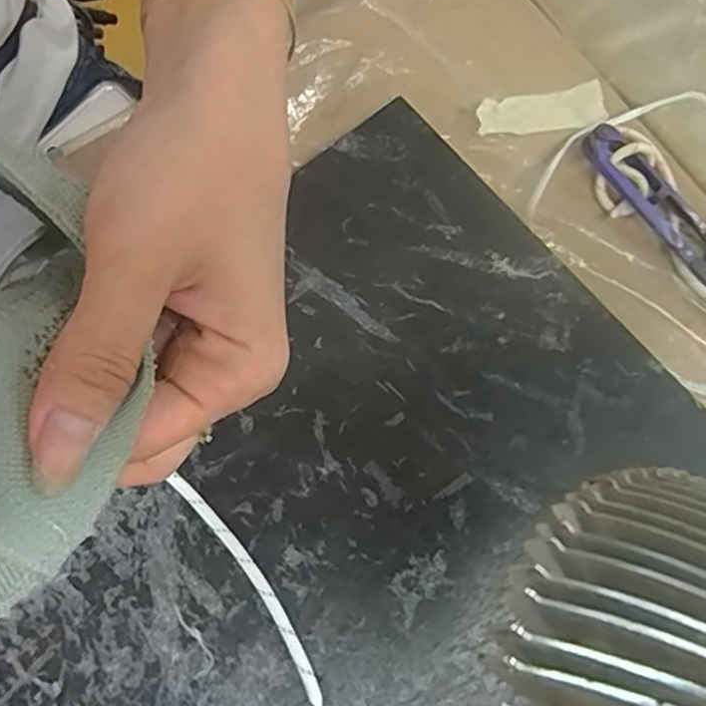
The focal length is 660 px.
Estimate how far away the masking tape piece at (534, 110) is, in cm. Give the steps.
Edges: (479, 122), (604, 101)
Actual size: about 5.9 cm
Size in pixels = sqrt((604 - 479)^2 + (122 - 101)^2) = 127 px
Distance from the camera = focal length * actual size / size in pixels = 660 * 5.9 / 127 = 30.7 cm
